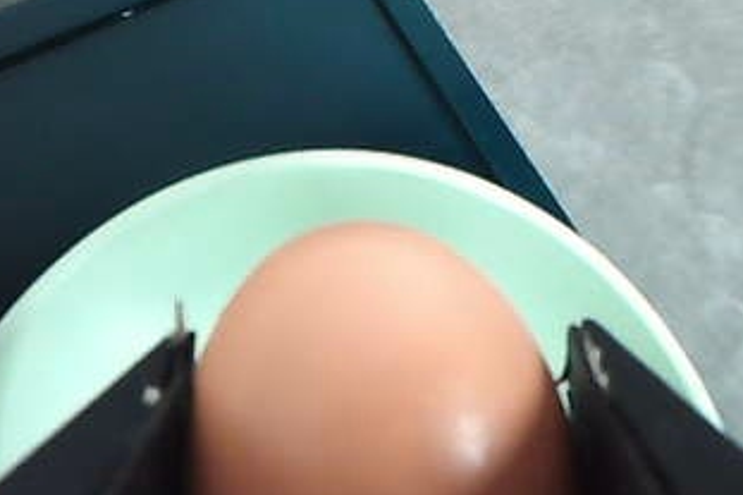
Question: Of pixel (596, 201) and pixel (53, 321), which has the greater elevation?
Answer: Pixel (53, 321).

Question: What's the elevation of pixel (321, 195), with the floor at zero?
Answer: ~2.1 in.

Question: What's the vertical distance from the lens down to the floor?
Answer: ~9.7 in.

